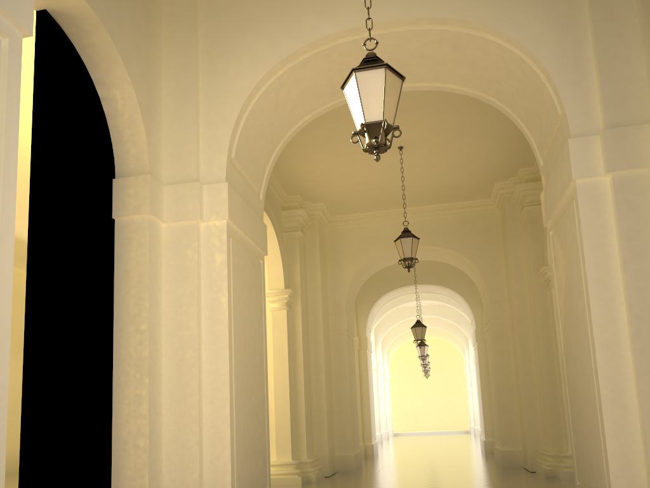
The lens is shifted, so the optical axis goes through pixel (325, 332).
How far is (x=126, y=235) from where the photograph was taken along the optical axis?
5.85 m

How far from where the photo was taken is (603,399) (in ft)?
16.8

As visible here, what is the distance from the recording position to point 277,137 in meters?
7.30

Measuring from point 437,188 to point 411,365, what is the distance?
92.0ft

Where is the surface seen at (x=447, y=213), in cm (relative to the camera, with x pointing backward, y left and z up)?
(-1417, -311, 304)

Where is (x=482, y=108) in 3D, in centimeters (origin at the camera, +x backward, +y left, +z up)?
(-974, -276, 392)

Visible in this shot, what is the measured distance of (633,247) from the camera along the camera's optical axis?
16.9ft

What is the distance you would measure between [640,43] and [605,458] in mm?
3997

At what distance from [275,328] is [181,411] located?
680 cm

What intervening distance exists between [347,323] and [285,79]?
27.6 ft

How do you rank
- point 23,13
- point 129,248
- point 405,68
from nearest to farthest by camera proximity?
point 23,13
point 129,248
point 405,68

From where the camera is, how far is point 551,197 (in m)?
6.34

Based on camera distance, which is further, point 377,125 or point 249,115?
point 249,115

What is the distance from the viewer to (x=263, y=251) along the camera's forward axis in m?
7.31

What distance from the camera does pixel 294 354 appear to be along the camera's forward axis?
12.7 m

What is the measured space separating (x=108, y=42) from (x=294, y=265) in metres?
7.84

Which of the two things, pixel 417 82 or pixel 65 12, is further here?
pixel 417 82

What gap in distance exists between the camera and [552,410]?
11479 millimetres

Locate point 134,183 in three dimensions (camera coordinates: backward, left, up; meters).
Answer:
(-5.86, 2.00, 1.57)

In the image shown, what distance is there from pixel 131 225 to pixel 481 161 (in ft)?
27.5

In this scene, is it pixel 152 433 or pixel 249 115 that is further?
pixel 249 115

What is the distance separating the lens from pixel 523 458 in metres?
12.9

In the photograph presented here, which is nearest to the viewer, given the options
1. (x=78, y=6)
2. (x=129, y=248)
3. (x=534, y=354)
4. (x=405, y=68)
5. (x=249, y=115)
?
(x=78, y=6)
